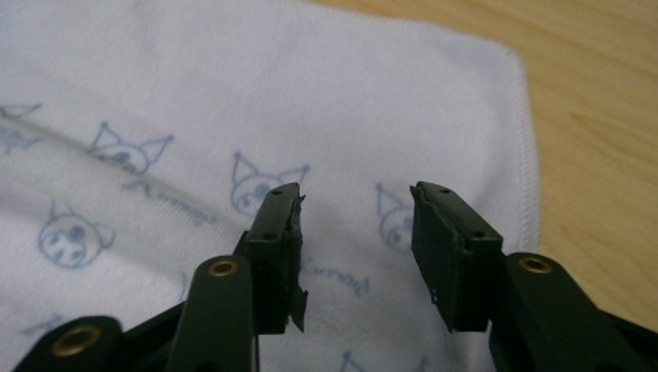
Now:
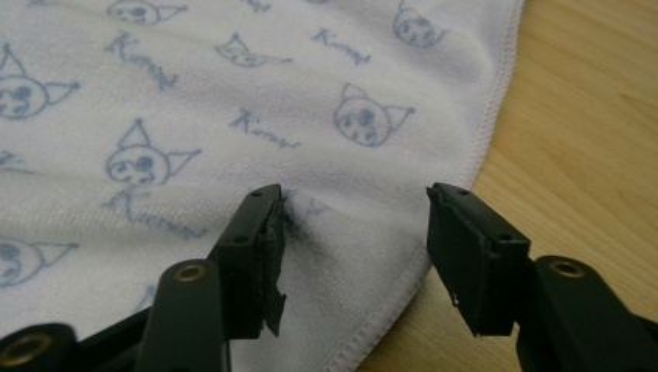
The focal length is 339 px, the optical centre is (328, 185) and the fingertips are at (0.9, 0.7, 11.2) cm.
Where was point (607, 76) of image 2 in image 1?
[558, 94]
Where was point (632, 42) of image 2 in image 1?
[587, 53]
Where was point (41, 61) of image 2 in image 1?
out of view
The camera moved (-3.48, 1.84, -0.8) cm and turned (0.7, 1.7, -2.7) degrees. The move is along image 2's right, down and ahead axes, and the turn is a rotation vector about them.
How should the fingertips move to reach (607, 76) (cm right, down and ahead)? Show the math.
Same point in image 1: (558, 94)
Lens distortion: small
Corrected for the turn = (558, 94) rotated by (-0.7, -1.7, 2.7) degrees = (547, 111)
Shift in x = 547 − 607 = -60 px
Pixels from centre = 547 − 328 = 219 px
Depth = (focal length × move right − pixels from centre × move ahead) / shift = (339 × (-3.48) − 219 × (-0.8)) / (-60) = (-1179.72 − (-175.2)) / (-60) = -1004.52 / (-60) = 16.7 cm
Right of the camera ≈ 13.9 cm
Down from the camera ≈ -5.4 cm
Offset = (right, down, depth) − fingertips = (13.9, -5.4, 16.7) − (0.9, 0.7, 11.2) = (13.0, -6.1, 5.5) cm
Between the fingers? no
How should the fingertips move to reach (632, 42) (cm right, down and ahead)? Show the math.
Same point in image 1: (587, 53)
Lens distortion: small
Corrected for the turn = (587, 53) rotated by (-0.7, -1.7, 2.7) degrees = (576, 72)
Shift in x = 576 − 632 = -56 px
Pixels from centre = 576 − 328 = 248 px
Depth = (focal length × move right − pixels from centre × move ahead) / shift = (339 × (-3.48) − 248 × (-0.8)) / (-56) = (-1179.72 − (-198.4)) / (-56) = -981.32 / (-56) = 17.5 cm
Right of the camera ≈ 15.8 cm
Down from the camera ≈ -7.5 cm
Offset = (right, down, depth) − fingertips = (15.8, -7.5, 17.5) − (0.9, 0.7, 11.2) = (14.9, -8.2, 6.3) cm
Between the fingers? no
